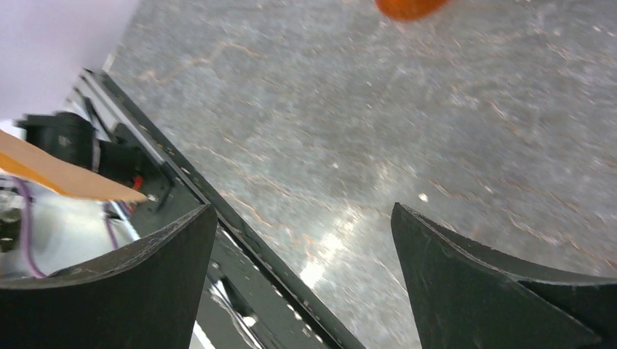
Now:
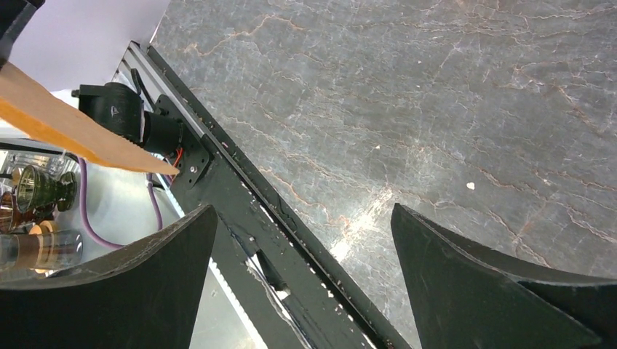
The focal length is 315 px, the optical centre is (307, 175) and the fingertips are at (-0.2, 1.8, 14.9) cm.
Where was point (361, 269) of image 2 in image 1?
[326, 287]
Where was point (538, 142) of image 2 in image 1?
[479, 153]
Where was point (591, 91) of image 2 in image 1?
[518, 106]
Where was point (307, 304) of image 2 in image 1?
[275, 328]
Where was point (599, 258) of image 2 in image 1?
[539, 257]
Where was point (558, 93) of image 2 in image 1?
[491, 108]
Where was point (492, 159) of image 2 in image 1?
[441, 171]
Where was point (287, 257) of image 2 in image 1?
[252, 282]
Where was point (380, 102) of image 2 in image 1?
[335, 122]
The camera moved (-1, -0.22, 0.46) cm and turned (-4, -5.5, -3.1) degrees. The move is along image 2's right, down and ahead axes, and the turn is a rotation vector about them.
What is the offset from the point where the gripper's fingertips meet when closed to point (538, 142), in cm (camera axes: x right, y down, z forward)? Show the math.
In image 1: (479, 153)
Lens distortion: small, but the parallax is too slight for a reliable depth
Depth ≈ 25.8 cm
Right of the camera ≈ 19.2 cm
Down from the camera ≈ -2.7 cm
From the fingertips = (right, down, depth) - fingertips = (19.2, -2.7, 25.8) - (-0.2, 1.8, 14.9) = (19.4, -4.5, 10.9) cm
Would closing now pinch that exact spot? no
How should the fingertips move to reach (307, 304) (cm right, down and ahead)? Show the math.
In image 1: (275, 328)
Lens distortion: small
Without the rotation = (275, 328) rotated by (4, 5.5, 3.1) degrees = (299, 300)
Parallax in x = 299 - 307 = -8 px, too small to triangulate
Depth ≈ 35.7 cm
Right of the camera ≈ 0.0 cm
Down from the camera ≈ 14.8 cm
From the fingertips = (right, down, depth) - fingertips = (0.0, 14.8, 35.7) - (-0.2, 1.8, 14.9) = (0.2, 13.0, 20.8) cm
Would closing now pinch that exact spot? no
